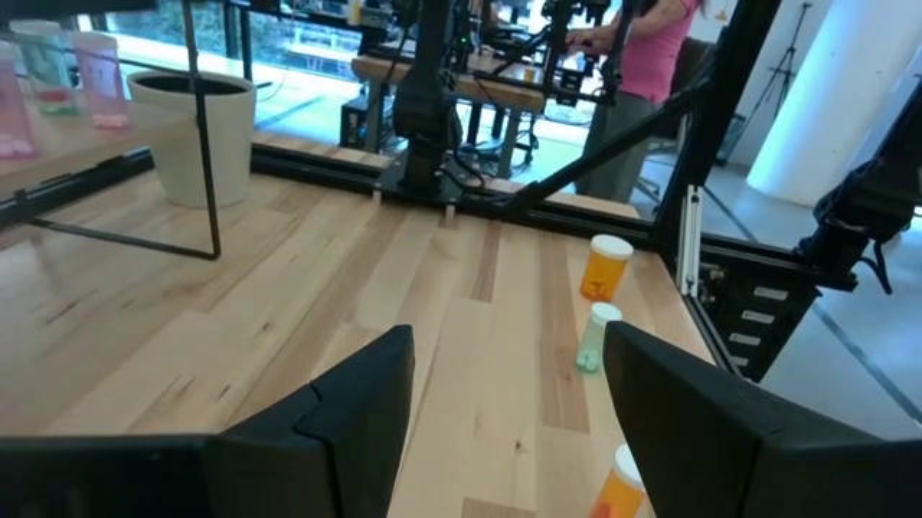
If y grows downward from the top of the photo, does the pink bottle located at x=94, y=45 have a smaller y than the white cap located at x=610, y=245? Answer in JSON.

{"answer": "yes"}

If sunlight bounced off a mirror at the white cap located at x=610, y=245 and landed on the pink bottle located at x=94, y=45, which way in the frame would the reflected light travel, left or right? Answer in JSON.

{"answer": "left"}

If a pointer landed on the white cap located at x=610, y=245 when it was meant for the pink bottle located at x=94, y=45, which direction would correct it, left or right? Answer in JSON.

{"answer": "left"}

